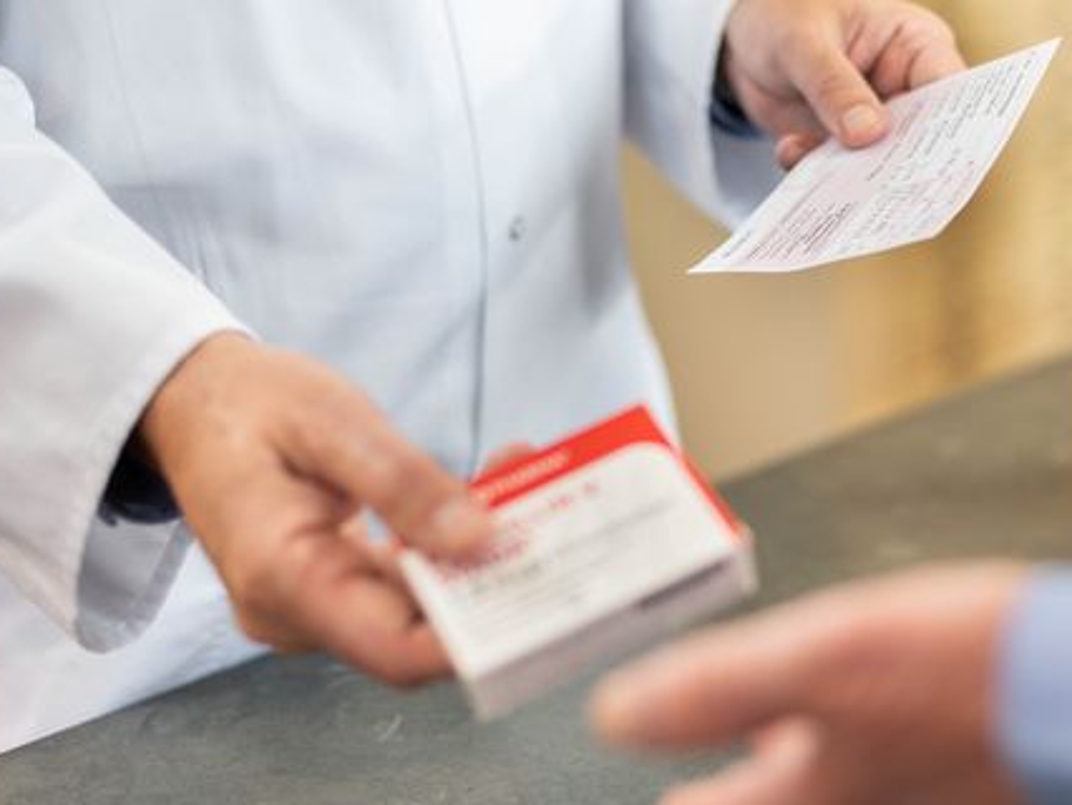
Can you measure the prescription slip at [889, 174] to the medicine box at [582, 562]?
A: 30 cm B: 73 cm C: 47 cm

A

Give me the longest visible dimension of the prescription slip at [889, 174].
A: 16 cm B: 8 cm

A

